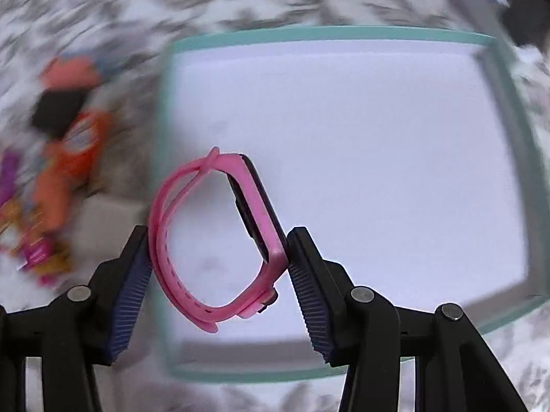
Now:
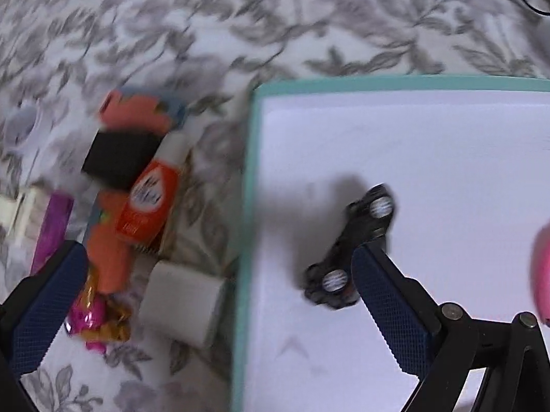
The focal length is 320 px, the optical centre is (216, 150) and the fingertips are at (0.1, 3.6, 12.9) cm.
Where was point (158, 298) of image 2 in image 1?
[93, 228]
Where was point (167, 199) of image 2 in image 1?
[96, 143]
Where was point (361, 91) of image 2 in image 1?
[264, 42]
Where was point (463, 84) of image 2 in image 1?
[368, 34]
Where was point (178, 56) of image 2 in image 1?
[111, 22]
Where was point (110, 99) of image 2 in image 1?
[52, 64]
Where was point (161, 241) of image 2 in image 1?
[91, 178]
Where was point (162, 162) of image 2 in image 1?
[91, 111]
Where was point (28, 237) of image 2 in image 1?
out of view
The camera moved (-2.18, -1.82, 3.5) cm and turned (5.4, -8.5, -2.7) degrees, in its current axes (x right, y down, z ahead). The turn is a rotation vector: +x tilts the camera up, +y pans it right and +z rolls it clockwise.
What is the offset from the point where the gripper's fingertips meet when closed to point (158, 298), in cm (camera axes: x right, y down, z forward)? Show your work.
Same point in image 1: (93, 228)
Lens distortion: too large to triangulate
Estimated depth: about 16.5 cm
Right of the camera: about -3.3 cm
Down from the camera: about 8.4 cm
From the fingertips = (right, down, depth) - fingertips = (-3.3, 8.4, 16.5) - (0.1, 3.6, 12.9) = (-3.4, 4.8, 3.6) cm
If I closed now, would that point be between the fingertips? no
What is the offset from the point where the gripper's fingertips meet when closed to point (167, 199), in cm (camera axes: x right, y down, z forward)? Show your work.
Same point in image 1: (96, 143)
Lens distortion: too large to triangulate
Estimated depth: about 19.1 cm
Right of the camera = (x - centre x) * depth / focal length = (167 - 216) * 19.1 / 320 = -2.9 cm
Down from the camera = (y - centre y) * depth / focal length = (199 - 150) * 19.1 / 320 = 2.9 cm
From the fingertips = (right, down, depth) - fingertips = (-2.9, 2.9, 19.1) - (0.1, 3.6, 12.9) = (-3.0, -0.7, 6.2) cm
If I closed now, would that point be between the fingertips? no
